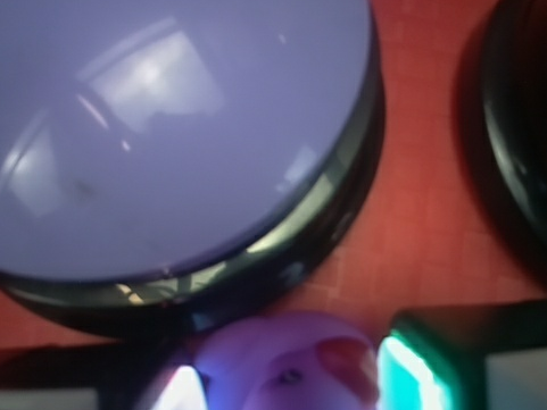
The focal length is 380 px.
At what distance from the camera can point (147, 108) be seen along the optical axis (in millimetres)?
44

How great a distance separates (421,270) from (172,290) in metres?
0.051

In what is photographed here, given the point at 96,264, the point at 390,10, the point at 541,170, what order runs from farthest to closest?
the point at 390,10 → the point at 541,170 → the point at 96,264

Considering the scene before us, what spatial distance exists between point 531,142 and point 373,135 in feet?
0.096

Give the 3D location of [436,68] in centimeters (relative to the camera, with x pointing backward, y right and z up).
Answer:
(-8.5, 3.7, 3.1)

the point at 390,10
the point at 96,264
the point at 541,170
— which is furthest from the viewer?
the point at 390,10

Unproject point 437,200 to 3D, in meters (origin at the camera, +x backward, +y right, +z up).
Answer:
(-0.078, 0.035, 0.001)

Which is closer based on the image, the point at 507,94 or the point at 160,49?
the point at 160,49

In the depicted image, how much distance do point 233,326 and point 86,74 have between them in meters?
0.047

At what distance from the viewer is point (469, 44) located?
8.5cm

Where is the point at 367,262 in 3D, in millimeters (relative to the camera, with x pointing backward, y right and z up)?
(-75, 19, -12)

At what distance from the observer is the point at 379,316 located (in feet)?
0.237

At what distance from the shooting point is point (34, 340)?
0.071 metres

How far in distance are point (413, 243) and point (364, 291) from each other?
0.57 inches

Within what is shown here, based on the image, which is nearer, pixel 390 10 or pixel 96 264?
pixel 96 264

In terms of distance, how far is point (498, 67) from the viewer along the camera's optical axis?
70mm

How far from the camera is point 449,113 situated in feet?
0.270

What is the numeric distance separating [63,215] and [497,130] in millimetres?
72

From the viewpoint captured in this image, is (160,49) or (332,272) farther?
(332,272)

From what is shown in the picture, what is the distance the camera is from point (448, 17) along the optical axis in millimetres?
88

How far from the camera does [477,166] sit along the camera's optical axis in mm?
75

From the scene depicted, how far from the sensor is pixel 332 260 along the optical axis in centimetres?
7.4

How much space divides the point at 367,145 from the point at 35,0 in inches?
1.96
